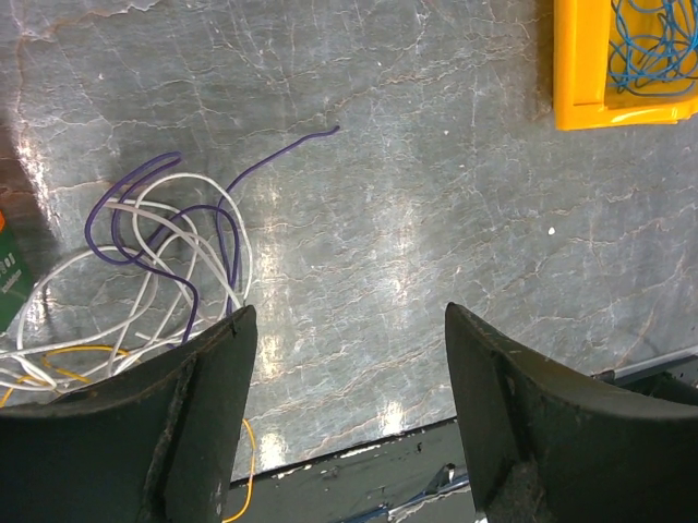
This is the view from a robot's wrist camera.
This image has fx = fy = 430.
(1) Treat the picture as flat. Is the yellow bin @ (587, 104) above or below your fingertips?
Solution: above
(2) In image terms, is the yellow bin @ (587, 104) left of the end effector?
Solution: no
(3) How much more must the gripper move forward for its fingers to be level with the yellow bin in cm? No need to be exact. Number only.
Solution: 17
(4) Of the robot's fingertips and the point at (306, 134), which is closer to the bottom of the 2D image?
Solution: the robot's fingertips
